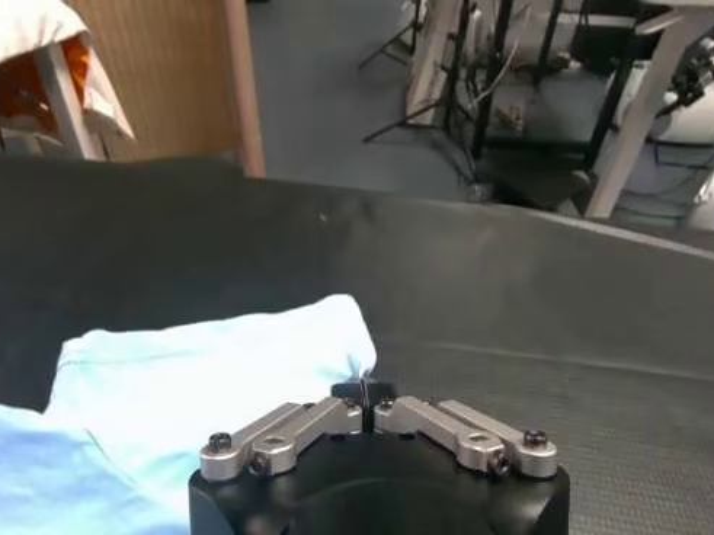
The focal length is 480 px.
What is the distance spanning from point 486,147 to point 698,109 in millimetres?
958

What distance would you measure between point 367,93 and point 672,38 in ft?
5.670

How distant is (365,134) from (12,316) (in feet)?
7.081

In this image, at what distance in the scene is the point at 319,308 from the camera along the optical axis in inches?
10.56

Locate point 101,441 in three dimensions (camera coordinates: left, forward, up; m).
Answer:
(0.127, 0.230, -0.086)

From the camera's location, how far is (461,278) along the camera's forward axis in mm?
317

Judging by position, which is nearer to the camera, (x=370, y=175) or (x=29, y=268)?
(x=29, y=268)

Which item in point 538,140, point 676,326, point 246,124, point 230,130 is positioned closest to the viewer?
point 676,326

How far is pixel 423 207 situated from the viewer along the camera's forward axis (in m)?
0.378

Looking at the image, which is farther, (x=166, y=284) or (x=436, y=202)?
(x=436, y=202)

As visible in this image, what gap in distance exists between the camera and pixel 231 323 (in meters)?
0.264

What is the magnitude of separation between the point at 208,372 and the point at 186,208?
0.533 ft

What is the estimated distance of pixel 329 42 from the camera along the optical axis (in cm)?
340.4

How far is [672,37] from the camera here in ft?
3.872

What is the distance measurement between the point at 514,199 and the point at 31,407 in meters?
1.798

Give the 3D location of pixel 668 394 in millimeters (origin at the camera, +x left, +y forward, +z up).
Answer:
(-163, 255, -67)

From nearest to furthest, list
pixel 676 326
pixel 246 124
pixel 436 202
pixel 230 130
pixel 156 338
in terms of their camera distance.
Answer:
pixel 156 338
pixel 676 326
pixel 436 202
pixel 246 124
pixel 230 130

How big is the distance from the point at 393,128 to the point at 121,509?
2294mm

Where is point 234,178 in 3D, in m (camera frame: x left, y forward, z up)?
(0.103, 0.400, 0.075)

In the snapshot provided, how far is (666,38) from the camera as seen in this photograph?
119.3cm

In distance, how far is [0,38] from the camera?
76.3 cm

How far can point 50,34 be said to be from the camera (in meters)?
0.858

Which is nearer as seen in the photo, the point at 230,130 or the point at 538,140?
the point at 230,130
